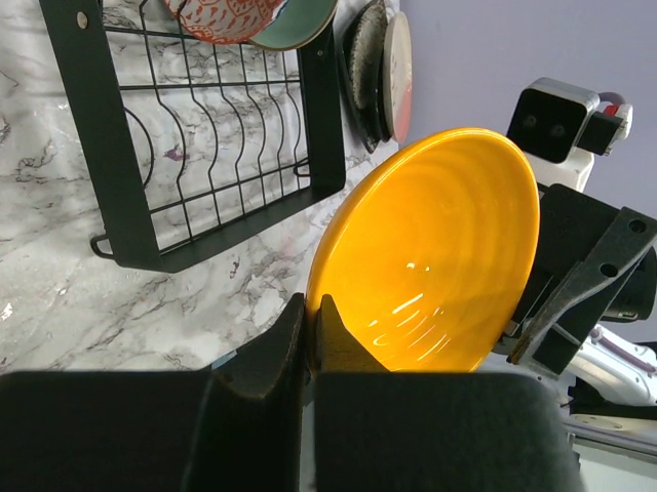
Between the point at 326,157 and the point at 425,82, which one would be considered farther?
the point at 425,82

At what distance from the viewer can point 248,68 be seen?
423 millimetres

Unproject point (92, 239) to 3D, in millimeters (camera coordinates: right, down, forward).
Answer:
(-173, -8, 289)

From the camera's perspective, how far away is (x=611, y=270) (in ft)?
0.662

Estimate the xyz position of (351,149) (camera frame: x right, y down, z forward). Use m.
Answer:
(0.033, -0.165, 0.650)

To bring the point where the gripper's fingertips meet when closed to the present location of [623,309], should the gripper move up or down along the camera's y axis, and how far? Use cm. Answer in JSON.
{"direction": "down", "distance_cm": 2.2}

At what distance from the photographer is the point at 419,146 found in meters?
0.133

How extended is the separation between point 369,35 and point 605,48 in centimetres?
40.8

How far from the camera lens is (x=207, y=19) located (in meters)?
0.329

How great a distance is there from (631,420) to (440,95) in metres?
0.629

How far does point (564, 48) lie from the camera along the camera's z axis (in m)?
0.693

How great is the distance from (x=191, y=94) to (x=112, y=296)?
0.618 ft

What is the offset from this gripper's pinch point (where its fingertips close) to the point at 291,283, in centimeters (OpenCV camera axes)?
(-4.6, 2.4, 38.0)

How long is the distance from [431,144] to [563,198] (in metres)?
0.145

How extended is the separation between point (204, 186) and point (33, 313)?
176 millimetres

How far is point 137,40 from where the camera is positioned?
12.16 inches

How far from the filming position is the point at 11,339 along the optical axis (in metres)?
0.251

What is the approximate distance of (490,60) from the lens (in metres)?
0.752

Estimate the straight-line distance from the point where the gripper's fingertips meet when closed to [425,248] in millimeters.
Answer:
68

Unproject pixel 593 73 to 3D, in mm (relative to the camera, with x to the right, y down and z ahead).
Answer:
(449, -305, 680)

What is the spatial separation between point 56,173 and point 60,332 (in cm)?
10.9

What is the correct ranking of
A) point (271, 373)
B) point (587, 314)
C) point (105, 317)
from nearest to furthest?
point (271, 373)
point (587, 314)
point (105, 317)

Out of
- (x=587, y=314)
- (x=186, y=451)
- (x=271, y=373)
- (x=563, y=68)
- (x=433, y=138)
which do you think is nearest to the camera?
(x=186, y=451)

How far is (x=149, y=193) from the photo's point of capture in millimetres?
330

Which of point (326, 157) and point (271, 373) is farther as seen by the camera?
point (326, 157)

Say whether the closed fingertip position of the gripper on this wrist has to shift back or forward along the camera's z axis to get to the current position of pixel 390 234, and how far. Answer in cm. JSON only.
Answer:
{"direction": "forward", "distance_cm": 2.8}

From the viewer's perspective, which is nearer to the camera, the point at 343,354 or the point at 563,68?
the point at 343,354
